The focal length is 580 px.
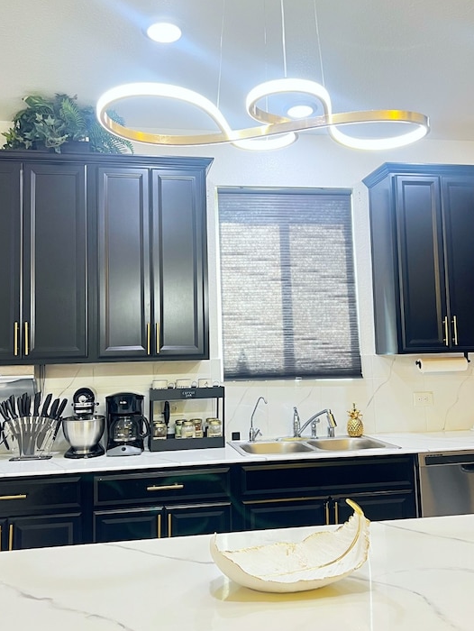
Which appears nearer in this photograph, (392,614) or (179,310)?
(392,614)

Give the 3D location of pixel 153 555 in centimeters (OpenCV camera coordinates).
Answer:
(-21, 59, 143)

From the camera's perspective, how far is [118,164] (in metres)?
3.20

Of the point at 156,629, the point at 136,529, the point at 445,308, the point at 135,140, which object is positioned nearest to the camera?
the point at 156,629

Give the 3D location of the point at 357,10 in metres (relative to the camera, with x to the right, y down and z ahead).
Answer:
(0.52, -1.32, 2.50)

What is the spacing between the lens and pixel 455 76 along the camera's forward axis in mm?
3110

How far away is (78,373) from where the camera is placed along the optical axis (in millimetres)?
3390

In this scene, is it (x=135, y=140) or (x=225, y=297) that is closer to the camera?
(x=135, y=140)

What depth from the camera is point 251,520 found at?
2.89 meters

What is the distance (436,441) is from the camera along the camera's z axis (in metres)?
3.37

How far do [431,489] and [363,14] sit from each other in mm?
2351

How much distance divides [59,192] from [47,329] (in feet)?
2.44

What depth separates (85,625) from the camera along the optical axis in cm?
107

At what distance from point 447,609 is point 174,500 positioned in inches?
74.9

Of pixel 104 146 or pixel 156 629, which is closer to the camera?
pixel 156 629

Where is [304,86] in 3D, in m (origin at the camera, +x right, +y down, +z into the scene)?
(0.16, -0.56, 1.40)

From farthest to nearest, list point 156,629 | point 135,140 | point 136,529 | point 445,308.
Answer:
point 445,308 > point 136,529 > point 135,140 > point 156,629

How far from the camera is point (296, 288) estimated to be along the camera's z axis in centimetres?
376

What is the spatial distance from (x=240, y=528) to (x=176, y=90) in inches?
85.1

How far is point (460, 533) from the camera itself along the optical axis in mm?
1563

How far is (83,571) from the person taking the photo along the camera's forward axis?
1.33 m

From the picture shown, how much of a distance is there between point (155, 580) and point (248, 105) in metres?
1.16

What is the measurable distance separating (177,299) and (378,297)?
4.41 feet
